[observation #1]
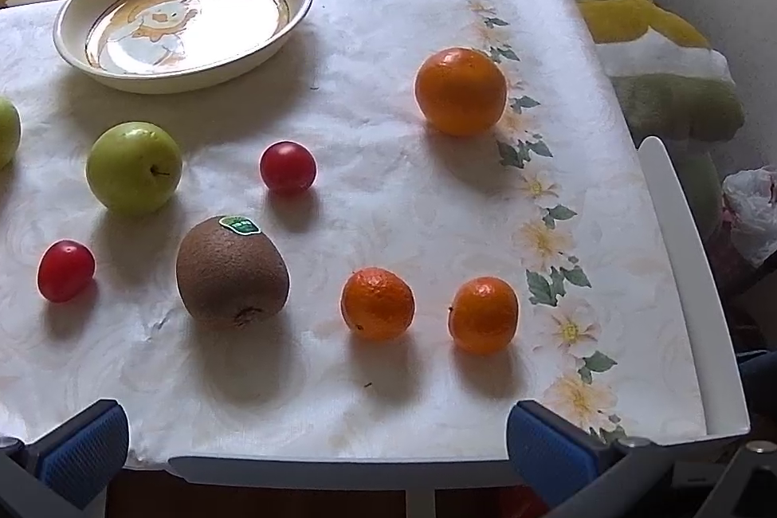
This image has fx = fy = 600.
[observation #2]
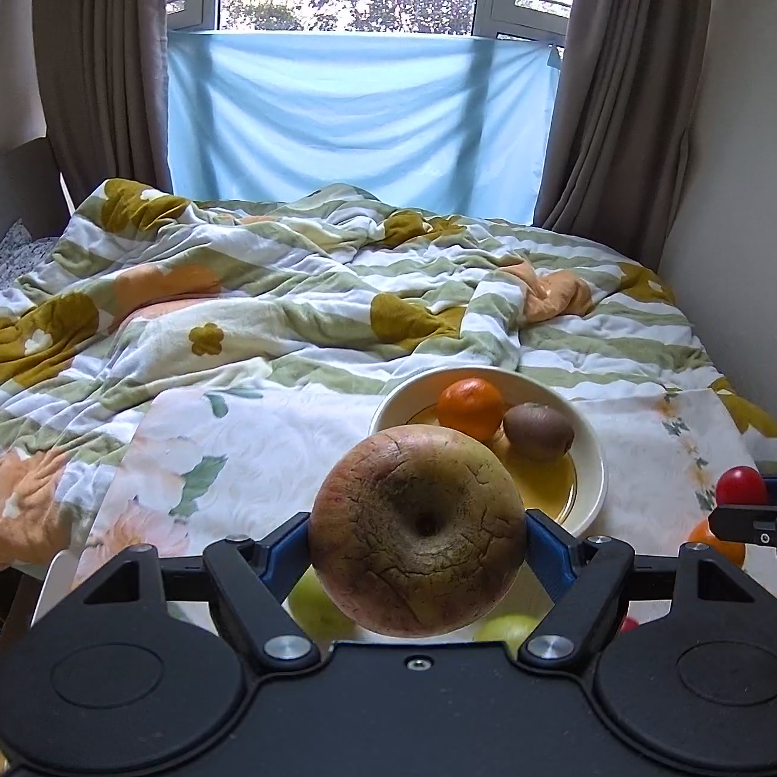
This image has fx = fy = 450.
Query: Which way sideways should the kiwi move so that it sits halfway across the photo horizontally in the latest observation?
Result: Left
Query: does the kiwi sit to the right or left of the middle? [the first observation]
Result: Left
